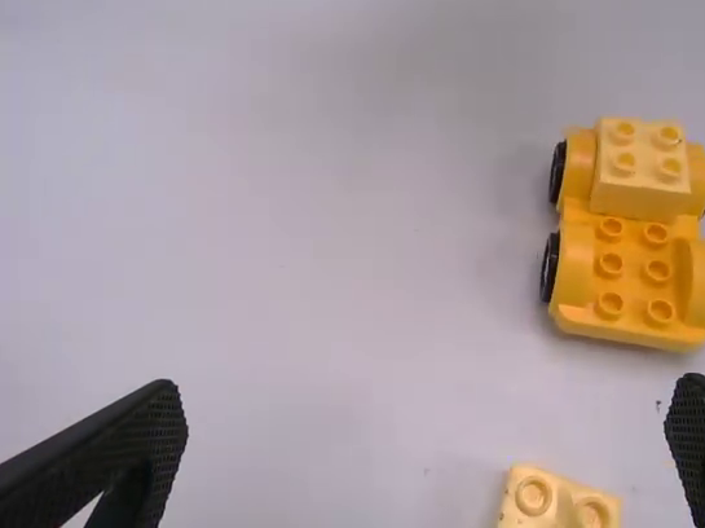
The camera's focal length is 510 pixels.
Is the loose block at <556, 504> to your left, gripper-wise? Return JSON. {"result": false}
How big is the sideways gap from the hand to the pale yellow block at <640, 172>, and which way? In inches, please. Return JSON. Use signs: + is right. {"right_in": 3.1}
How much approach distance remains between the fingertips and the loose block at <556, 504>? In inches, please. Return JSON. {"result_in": 0.8}
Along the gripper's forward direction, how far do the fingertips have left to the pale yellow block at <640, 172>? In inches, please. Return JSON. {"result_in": 4.0}
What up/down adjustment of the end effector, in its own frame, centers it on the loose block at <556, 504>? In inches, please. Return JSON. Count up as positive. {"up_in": -2.4}
